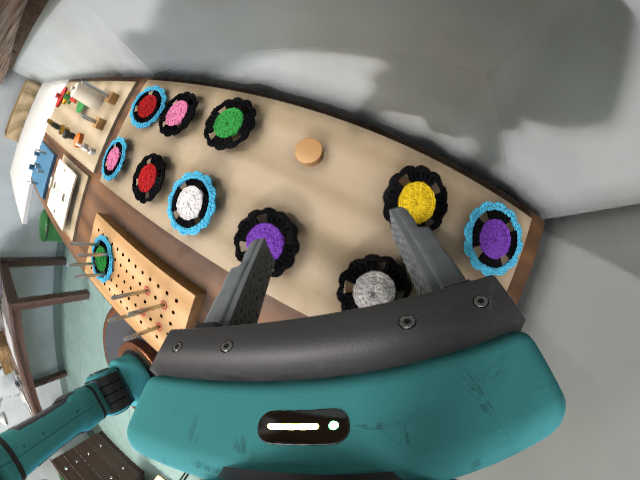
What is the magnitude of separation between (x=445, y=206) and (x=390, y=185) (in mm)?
61

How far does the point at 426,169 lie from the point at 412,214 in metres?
0.04

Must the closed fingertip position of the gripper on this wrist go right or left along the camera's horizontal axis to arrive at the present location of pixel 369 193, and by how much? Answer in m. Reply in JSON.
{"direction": "right", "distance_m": 0.042}

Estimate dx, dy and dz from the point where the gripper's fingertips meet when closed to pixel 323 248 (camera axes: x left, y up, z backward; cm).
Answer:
(0.2, -1.0, -8.5)

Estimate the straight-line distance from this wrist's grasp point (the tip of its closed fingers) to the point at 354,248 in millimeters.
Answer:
85

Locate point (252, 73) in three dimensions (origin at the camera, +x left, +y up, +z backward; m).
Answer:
(0.081, 0.199, -0.239)

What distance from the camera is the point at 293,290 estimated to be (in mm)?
241

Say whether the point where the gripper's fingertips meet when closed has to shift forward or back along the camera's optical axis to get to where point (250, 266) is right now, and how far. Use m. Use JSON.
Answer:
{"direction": "back", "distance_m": 0.026}

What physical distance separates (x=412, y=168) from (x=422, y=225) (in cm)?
5.3

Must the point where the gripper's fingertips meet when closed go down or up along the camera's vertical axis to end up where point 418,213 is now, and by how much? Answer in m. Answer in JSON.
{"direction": "up", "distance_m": 0.022}

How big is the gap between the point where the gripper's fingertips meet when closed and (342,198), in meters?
0.09

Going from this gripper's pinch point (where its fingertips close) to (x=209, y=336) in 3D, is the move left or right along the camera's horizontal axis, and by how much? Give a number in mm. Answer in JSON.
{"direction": "left", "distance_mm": 41}

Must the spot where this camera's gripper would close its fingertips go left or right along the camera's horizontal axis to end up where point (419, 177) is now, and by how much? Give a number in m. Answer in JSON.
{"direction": "right", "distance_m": 0.083}

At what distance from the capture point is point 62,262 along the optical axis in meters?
1.32

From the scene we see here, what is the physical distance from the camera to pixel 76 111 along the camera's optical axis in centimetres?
31.8

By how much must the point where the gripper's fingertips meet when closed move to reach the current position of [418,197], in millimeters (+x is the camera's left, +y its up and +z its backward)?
(-84, 37, -55)

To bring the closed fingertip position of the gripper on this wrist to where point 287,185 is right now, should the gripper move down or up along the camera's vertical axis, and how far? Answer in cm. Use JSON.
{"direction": "up", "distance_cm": 5.4}

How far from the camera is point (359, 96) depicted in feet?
0.70

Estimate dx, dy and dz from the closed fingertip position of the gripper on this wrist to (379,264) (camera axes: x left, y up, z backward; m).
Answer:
(-0.051, -0.025, -0.076)

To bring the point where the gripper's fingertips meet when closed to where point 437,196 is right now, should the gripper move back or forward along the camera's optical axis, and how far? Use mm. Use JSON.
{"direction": "forward", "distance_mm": 56}
